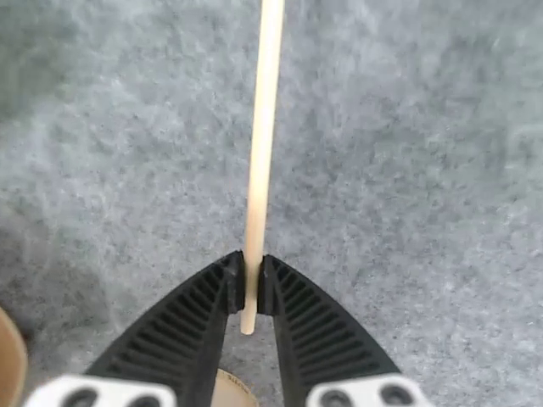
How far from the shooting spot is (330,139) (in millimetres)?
143

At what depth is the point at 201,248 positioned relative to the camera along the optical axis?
15.0cm

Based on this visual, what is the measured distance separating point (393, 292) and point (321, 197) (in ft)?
0.183

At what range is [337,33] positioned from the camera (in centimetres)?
13.3

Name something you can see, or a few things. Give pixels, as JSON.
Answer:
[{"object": "wooden chopstick", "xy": [264, 127]}]

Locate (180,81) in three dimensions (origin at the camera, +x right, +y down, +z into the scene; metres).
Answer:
(-0.029, -0.040, 0.130)

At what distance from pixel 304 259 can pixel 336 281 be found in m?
0.018

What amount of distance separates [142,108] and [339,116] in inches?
2.73

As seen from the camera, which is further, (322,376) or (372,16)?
(372,16)

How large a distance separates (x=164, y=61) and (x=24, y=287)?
0.099 meters

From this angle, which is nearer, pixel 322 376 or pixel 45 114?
pixel 322 376

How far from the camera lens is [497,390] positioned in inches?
7.70

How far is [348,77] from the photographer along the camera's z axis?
5.41 inches

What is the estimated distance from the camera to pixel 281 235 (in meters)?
0.152

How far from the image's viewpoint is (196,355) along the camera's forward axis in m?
0.086

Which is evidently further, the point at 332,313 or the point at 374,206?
the point at 374,206

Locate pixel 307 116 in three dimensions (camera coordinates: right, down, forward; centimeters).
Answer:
(1.5, -3.0, 14.0)

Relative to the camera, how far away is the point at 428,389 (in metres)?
0.188
